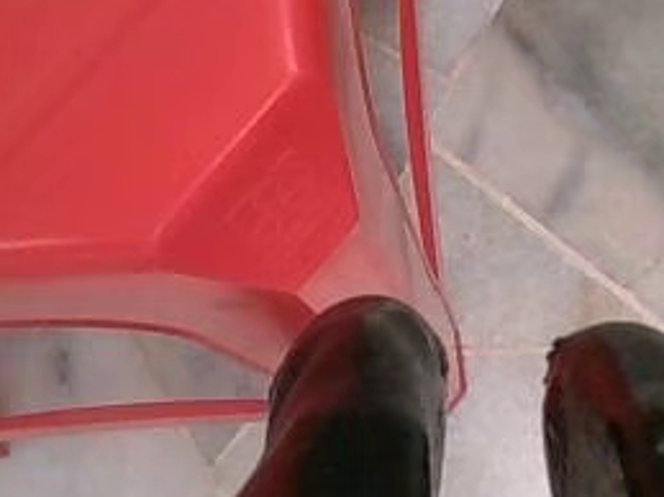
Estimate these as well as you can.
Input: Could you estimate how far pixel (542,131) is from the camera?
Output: 0.645 metres
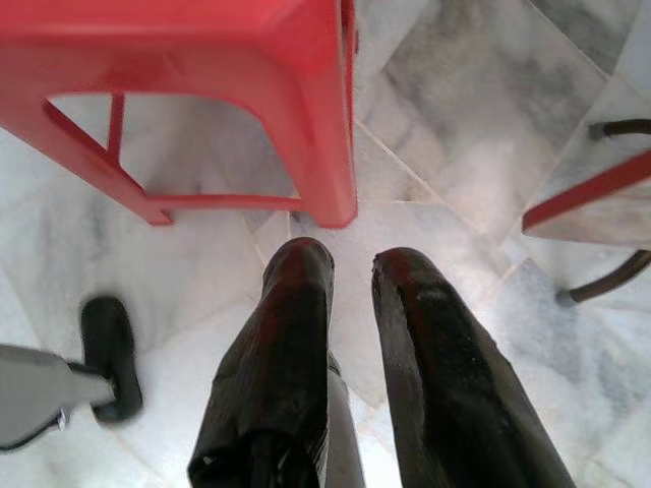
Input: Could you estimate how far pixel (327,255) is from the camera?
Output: 0.101 metres
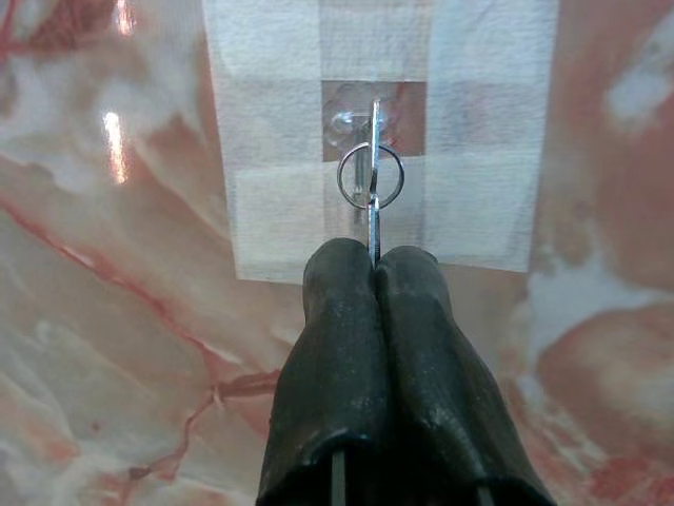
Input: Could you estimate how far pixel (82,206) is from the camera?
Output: 0.146 metres
